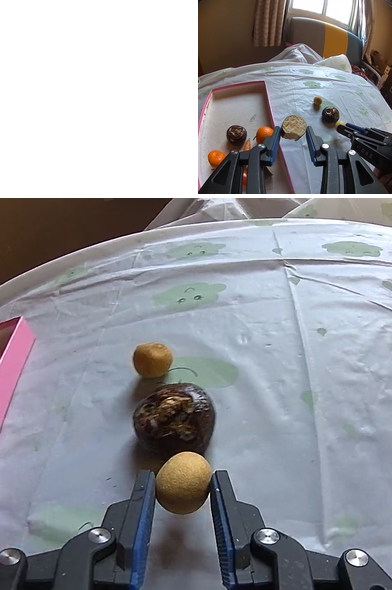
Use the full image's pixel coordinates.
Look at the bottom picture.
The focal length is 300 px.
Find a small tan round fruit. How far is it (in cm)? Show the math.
Location: (184, 480)
Edges: (176, 514), (188, 452)
Apparent size = sqrt((188 - 176)^2 + (514 - 452)^2) = 63 px
Real size ≈ 2.7 cm
Distance = focal length * real size / apparent size = 300 * 2.7 / 63 = 12.9 cm
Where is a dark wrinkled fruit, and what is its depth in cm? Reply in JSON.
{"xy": [175, 417], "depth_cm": 15.4}
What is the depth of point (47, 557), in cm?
7.0
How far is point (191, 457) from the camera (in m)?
0.127
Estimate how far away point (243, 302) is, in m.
0.235
